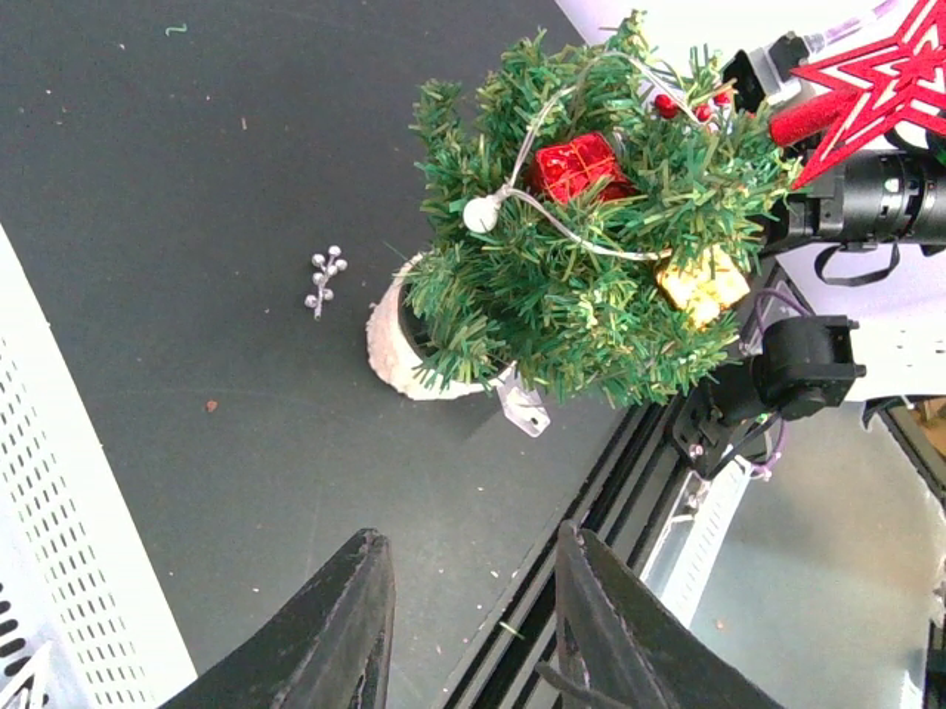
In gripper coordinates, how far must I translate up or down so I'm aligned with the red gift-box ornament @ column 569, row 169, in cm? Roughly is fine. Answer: Up by 4 centimetres
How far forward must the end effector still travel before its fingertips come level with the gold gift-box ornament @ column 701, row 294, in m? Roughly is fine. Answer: Approx. 0.18 metres
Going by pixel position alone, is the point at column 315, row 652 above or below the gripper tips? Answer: Below
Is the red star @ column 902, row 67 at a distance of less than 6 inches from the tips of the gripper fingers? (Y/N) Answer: N
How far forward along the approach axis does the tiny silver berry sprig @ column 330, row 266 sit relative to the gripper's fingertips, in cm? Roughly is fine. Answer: Approx. 34 centimetres
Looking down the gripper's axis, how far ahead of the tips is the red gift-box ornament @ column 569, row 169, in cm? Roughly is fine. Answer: Approx. 19 centimetres
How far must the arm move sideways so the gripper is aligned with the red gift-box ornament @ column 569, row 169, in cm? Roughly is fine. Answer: Right by 4 centimetres
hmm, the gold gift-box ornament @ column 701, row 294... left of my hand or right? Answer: Right
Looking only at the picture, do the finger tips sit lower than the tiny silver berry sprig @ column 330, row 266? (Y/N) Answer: Y
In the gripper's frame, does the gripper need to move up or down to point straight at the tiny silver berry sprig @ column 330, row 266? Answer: Down
